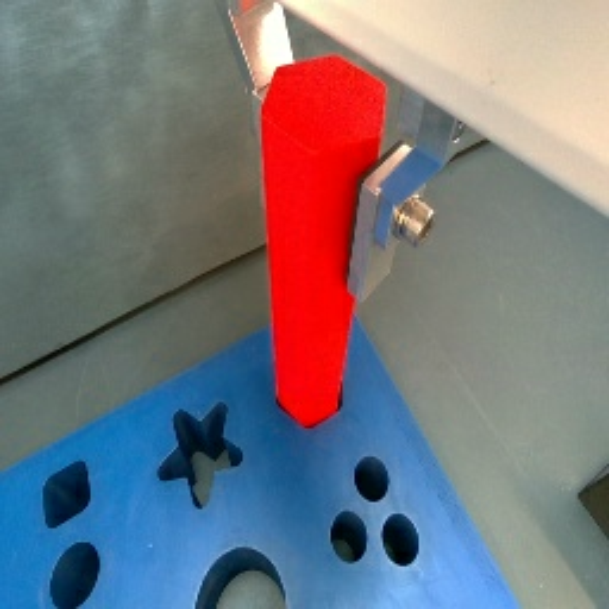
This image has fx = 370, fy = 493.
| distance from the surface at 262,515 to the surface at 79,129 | 25 cm |
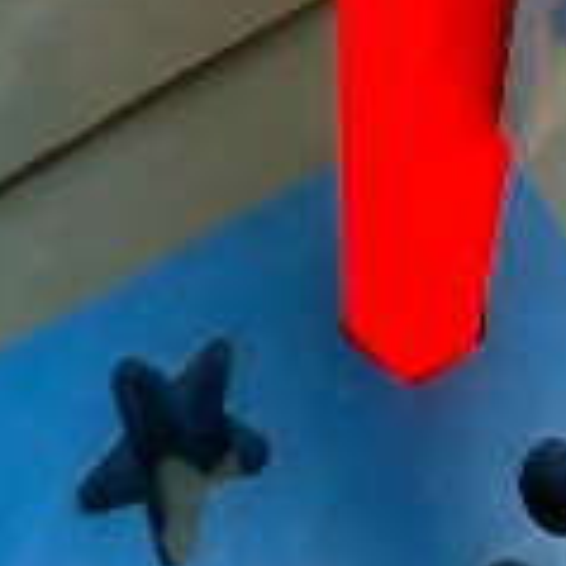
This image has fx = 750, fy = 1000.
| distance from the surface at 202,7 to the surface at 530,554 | 21 cm |
